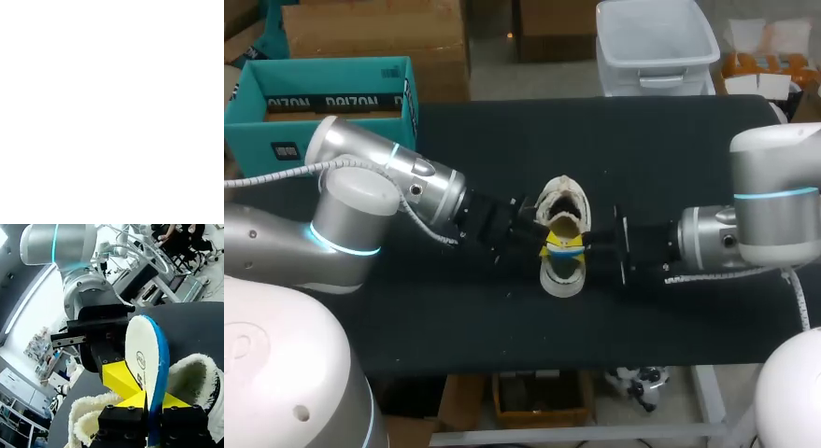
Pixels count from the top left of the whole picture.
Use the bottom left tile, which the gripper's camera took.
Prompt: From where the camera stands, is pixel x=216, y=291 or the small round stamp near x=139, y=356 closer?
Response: small round stamp near x=139, y=356

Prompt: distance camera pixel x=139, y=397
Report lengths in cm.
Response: 10.2

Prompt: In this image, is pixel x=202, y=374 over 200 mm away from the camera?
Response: No

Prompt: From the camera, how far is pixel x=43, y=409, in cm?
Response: 330.6

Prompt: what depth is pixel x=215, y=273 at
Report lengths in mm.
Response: 1613

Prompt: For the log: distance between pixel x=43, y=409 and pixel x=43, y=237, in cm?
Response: 401.2

